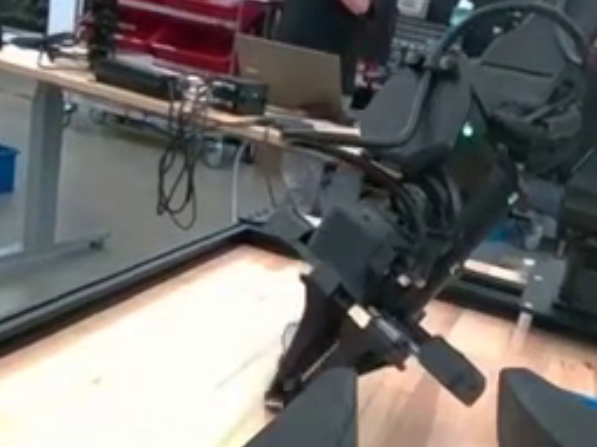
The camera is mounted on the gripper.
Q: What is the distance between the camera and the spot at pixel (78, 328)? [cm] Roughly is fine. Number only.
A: 57
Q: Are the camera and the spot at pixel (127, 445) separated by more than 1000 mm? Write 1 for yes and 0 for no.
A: 0
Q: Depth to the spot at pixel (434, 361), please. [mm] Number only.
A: 452
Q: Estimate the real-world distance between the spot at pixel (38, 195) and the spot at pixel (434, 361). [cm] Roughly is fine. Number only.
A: 266
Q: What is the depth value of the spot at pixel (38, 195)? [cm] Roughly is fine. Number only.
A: 290
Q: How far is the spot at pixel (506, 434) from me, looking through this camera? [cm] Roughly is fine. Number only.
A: 10
